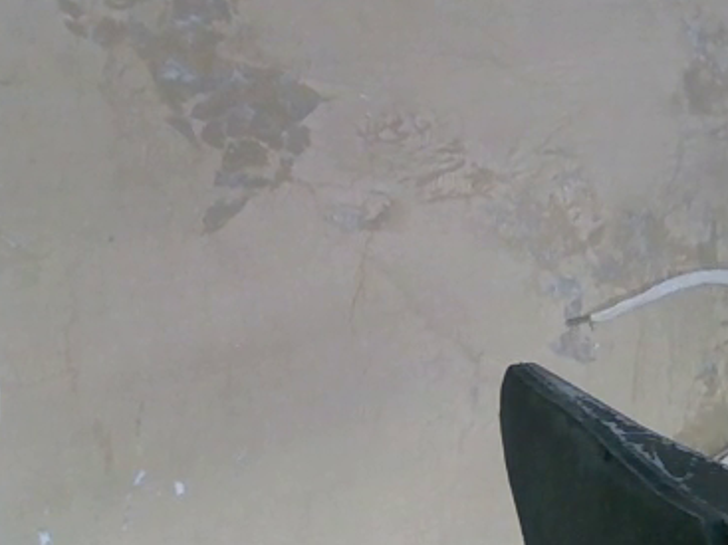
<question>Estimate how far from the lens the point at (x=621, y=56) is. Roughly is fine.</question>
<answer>25 inches.</answer>
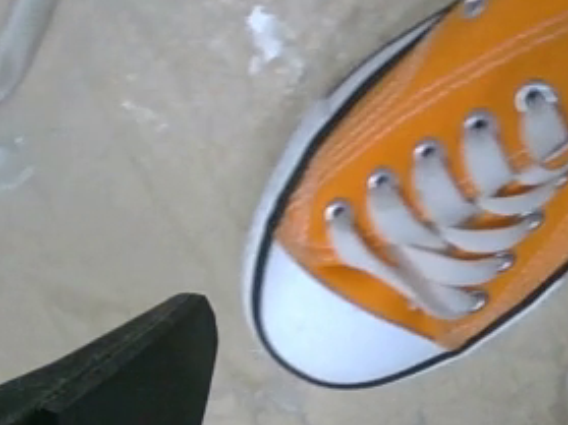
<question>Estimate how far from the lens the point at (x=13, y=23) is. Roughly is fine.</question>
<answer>11 inches.</answer>
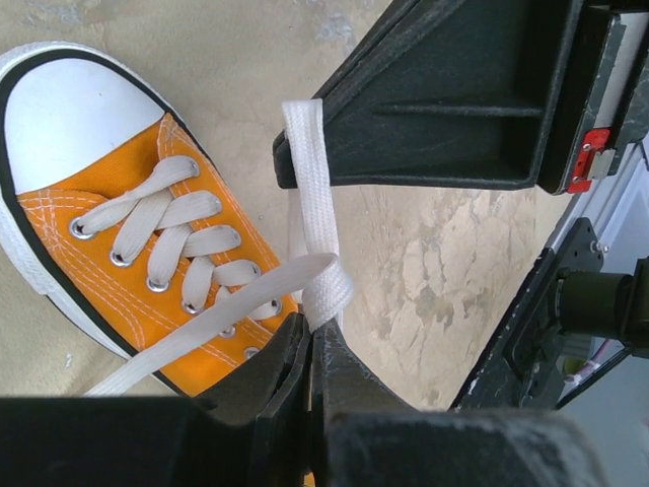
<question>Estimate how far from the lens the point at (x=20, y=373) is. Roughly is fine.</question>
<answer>7 inches.</answer>
